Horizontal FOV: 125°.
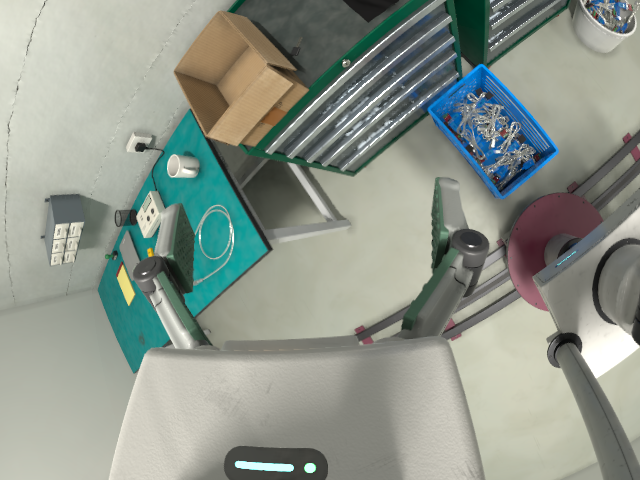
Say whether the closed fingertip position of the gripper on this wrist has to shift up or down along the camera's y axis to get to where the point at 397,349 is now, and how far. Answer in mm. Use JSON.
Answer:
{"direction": "down", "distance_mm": 42}

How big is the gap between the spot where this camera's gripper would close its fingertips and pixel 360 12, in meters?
0.635

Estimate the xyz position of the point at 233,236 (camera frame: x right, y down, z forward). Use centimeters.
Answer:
(-27.9, -1.1, 92.0)

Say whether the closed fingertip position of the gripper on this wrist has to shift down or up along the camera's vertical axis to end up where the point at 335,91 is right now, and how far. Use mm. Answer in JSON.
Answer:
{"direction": "up", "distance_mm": 365}

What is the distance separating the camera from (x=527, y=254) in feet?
3.052

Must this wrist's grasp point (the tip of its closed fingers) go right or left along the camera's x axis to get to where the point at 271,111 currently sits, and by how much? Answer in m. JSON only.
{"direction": "left", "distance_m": 0.102}

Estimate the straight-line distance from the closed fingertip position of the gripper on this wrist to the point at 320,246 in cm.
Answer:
148.9

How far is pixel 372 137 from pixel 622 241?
926mm

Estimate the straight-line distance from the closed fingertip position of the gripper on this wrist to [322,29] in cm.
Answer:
64.5

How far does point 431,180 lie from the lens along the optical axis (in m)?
1.322

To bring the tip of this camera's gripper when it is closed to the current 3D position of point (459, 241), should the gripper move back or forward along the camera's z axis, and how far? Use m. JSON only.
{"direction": "back", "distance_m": 0.055}

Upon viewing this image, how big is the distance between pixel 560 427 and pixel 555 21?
2.229m

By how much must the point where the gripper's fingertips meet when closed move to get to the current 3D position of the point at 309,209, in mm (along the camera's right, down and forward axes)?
(-52, -154, 1495)

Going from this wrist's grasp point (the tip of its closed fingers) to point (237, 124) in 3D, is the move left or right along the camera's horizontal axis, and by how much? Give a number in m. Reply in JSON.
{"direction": "left", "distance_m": 0.167}

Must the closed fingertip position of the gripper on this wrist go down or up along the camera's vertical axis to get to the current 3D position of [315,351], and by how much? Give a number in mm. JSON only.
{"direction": "down", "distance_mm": 43}

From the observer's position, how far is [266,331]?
1.914 meters

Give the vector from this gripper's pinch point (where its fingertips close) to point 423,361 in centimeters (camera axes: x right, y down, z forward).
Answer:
(2.9, 4.4, -10.2)

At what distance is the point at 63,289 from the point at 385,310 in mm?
2064

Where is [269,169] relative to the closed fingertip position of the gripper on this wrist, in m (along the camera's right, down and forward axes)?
(-0.304, -0.416, 1.596)

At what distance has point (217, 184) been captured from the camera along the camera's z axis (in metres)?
0.937
